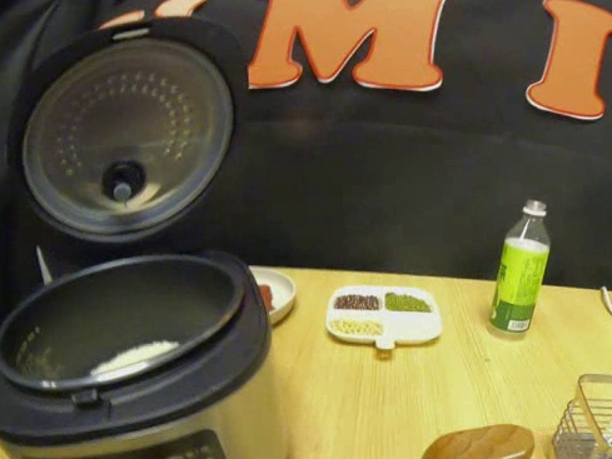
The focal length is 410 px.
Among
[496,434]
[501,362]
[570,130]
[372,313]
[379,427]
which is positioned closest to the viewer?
[496,434]

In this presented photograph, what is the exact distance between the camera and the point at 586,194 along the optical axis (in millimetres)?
612

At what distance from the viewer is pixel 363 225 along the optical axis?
2.405ft

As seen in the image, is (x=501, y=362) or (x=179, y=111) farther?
(x=501, y=362)

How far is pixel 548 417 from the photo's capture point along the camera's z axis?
0.30m

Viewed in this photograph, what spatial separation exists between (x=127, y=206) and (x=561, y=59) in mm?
708

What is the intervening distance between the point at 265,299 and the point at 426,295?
0.25 meters

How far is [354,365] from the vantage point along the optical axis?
0.43 meters

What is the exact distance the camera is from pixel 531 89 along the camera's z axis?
0.59 meters

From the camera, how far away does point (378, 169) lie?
69.8 centimetres

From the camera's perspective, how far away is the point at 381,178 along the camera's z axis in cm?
70.3

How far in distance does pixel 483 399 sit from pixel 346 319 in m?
0.23

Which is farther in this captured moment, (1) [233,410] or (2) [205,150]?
(2) [205,150]

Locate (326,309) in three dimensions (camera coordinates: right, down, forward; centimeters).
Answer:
(2.9, 13.4, 58.5)

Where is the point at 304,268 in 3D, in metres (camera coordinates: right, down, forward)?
(-0.002, 0.085, 0.784)

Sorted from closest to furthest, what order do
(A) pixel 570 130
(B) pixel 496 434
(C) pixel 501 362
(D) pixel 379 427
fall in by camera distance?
(B) pixel 496 434 < (D) pixel 379 427 < (C) pixel 501 362 < (A) pixel 570 130

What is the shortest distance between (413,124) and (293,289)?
374 millimetres

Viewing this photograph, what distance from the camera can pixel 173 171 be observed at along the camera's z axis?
1.205 feet

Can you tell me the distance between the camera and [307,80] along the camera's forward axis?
0.68m

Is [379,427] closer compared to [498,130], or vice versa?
[379,427]

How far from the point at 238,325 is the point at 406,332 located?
31.2 cm

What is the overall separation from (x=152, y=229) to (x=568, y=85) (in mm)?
692

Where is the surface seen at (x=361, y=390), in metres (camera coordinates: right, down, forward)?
(0.051, 0.188, 0.379)
